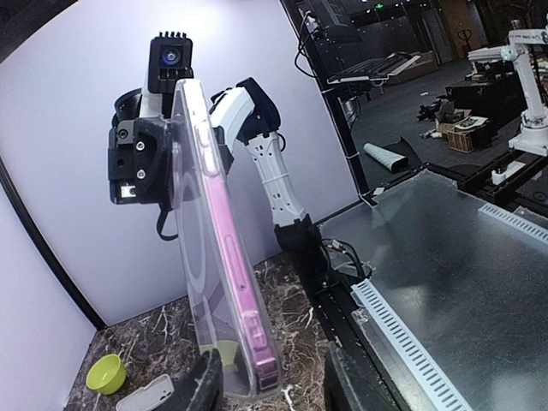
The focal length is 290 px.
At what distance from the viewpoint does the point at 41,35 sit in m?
0.59

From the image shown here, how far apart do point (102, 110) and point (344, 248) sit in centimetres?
74.3

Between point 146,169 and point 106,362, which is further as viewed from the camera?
point 106,362

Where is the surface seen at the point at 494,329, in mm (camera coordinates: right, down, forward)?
(347, 187, 327)

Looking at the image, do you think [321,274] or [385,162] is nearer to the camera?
[321,274]

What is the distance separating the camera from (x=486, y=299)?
0.38 meters

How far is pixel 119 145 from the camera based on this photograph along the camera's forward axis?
8.10 inches

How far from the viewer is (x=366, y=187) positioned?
34.28 inches

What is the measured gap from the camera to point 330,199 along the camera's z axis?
0.88 metres

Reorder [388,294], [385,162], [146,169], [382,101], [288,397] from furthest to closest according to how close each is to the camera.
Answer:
[382,101]
[385,162]
[388,294]
[288,397]
[146,169]

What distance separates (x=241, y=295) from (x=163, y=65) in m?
0.20

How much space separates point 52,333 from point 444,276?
1.03m

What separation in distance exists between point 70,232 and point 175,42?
2.762 feet

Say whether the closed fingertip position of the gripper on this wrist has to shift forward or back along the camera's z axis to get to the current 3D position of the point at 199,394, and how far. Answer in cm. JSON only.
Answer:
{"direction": "back", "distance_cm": 3.0}

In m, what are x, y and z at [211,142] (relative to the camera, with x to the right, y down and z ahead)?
(-0.022, -0.025, 0.114)

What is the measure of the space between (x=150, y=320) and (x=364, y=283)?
609 millimetres

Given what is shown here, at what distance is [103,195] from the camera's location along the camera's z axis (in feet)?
2.56

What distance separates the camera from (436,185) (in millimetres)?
766

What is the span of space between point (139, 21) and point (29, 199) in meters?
0.65

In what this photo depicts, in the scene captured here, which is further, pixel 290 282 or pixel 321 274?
pixel 290 282

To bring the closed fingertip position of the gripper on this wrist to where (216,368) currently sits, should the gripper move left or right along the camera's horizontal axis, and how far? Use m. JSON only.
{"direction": "left", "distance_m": 0.017}

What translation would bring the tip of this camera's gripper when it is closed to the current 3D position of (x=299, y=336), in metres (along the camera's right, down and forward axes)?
(0.059, 0.193, 0.426)

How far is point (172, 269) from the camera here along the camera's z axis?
884 millimetres

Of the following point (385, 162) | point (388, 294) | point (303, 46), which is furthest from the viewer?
point (385, 162)

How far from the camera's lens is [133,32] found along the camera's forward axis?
64.3 cm

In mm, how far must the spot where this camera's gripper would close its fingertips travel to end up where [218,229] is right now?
50

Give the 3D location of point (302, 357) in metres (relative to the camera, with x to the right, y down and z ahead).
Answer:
(0.063, 0.266, 0.469)
